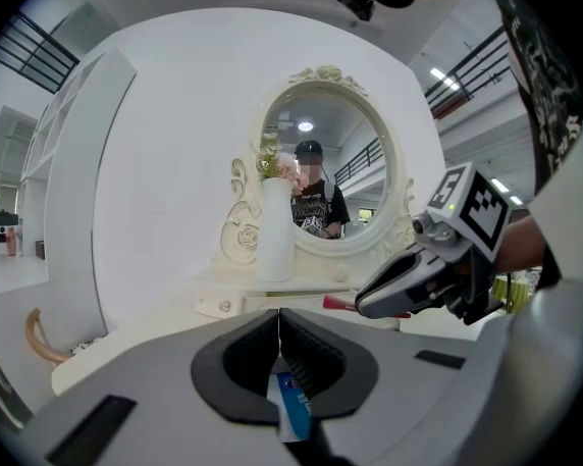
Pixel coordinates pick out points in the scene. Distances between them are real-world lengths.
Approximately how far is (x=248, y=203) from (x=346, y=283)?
13.02 inches

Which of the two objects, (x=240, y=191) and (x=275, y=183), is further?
(x=240, y=191)

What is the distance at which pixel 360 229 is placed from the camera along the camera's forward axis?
18.97 inches

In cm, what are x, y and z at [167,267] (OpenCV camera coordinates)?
(-40.5, 11.2, 40.6)

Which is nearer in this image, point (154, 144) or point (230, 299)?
point (230, 299)

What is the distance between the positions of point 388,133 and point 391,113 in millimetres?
138

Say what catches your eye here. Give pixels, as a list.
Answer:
- blue packet (289, 405)

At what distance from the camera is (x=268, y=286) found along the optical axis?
31.5 centimetres

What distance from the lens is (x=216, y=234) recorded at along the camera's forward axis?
1.351ft

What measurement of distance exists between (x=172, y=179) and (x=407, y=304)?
62.3cm

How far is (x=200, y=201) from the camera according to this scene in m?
0.410

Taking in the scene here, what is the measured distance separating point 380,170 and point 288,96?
1.368 feet

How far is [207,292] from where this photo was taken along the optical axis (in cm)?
29.4

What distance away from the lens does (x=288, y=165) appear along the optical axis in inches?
13.27

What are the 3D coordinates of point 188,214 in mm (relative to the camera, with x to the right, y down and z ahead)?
(-314, -59, 409)

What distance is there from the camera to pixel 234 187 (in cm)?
41.4

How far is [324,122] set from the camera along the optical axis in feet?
1.601

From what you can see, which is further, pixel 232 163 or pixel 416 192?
pixel 416 192
